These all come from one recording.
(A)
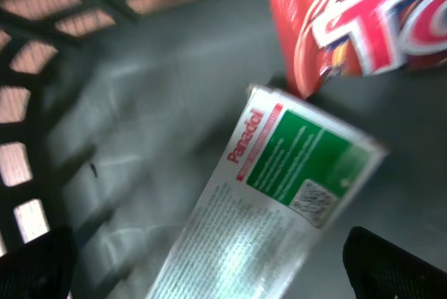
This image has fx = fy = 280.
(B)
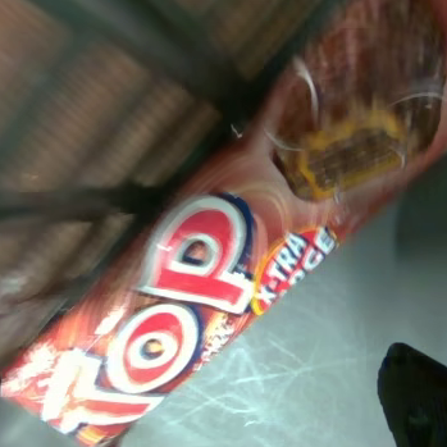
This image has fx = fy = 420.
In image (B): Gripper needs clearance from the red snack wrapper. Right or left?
left

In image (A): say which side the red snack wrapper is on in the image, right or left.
right

